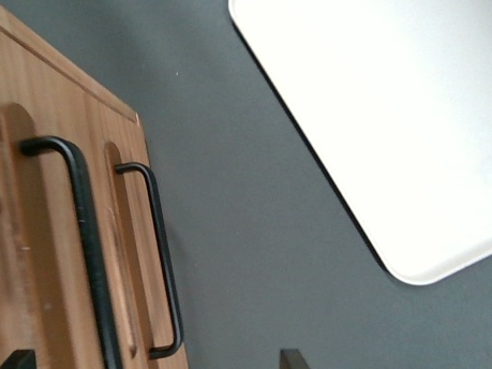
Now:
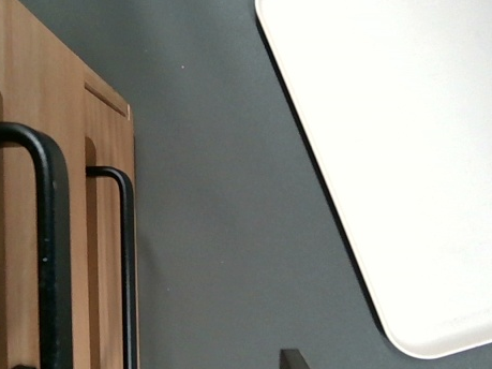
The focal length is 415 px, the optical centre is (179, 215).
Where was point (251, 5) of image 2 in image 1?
[226, 12]
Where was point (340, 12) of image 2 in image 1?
[302, 4]
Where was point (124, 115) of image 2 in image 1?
[135, 122]
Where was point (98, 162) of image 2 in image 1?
[122, 161]
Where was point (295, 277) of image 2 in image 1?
[302, 235]
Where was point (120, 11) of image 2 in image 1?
[116, 35]
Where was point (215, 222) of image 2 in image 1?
[227, 200]
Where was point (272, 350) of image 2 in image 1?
[293, 301]
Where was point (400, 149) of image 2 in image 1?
[373, 111]
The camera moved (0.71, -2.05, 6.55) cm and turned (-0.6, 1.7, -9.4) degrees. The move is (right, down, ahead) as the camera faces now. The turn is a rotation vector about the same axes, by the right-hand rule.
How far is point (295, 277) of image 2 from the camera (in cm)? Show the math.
Match in image 1: (302, 235)
Lens distortion: small
With the camera's turn undone = (302, 235) rotated by (0.6, -1.7, 9.4) degrees = (284, 249)
Disparity in y = 249 - 277 = -28 px
Pixels from centre = 249 - 215 = 34 px
Depth = (focal length * move down - pixels from centre * move ahead) / disparity = (415 * (-2.05) - 34 * 6.55) / (-28) = (-850.75 - 222.7) / (-28) = -1073.45 / (-28) = 38.3 cm
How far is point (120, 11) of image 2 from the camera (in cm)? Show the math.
Match in image 1: (116, 35)
Lens distortion: small
With the camera's turn undone = (116, 35) rotated by (0.6, -1.7, 9.4) degrees = (134, 20)
Disparity in x = 134 - 120 = 14 px
Pixels from centre = 134 - 179 = -45 px
Depth = (focal length * move right - pixels from centre * move ahead) / disparity = (415 * 0.71 - (-45) * 6.55) / 14 = (294.65 - (-294.75)) / 14 = 589.4 / 14 = 42.1 cm
